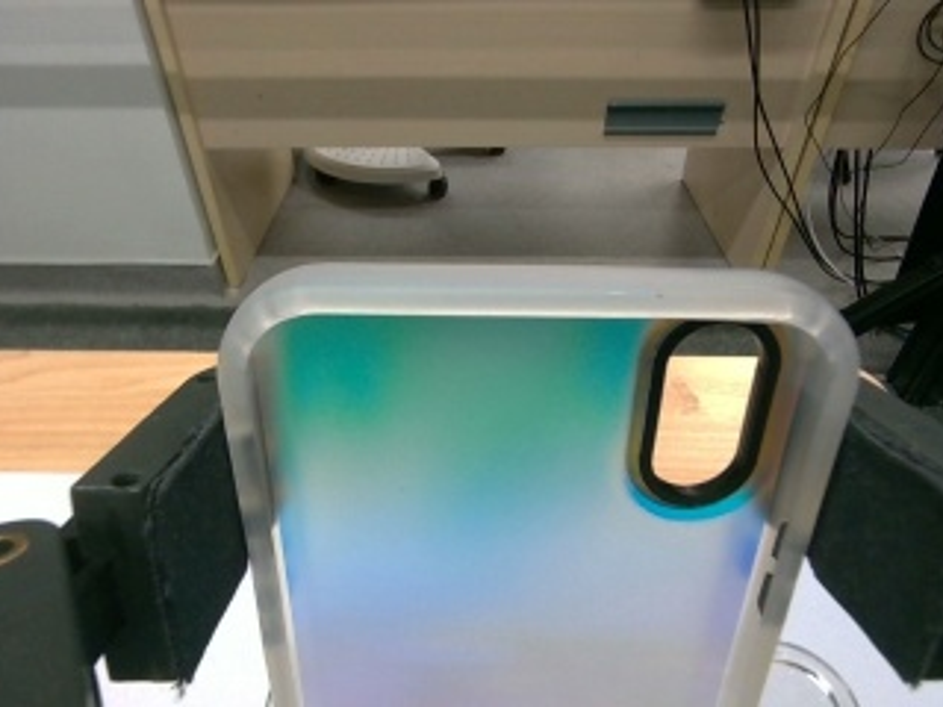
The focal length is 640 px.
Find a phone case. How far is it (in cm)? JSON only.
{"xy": [487, 575], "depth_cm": 8.5}
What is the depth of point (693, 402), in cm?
29.4
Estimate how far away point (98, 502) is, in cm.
6.1
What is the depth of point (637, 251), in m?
1.556
